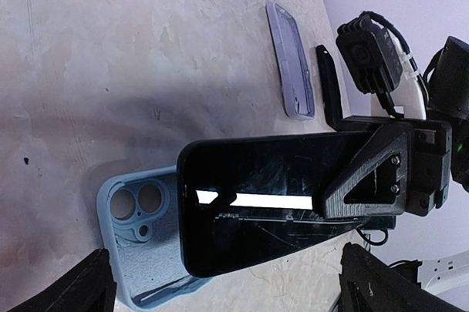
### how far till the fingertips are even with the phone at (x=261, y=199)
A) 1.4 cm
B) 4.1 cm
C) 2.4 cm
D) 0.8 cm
B

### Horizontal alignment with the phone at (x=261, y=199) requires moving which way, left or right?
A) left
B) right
B

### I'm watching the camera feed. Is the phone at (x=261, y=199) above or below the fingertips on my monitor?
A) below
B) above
B

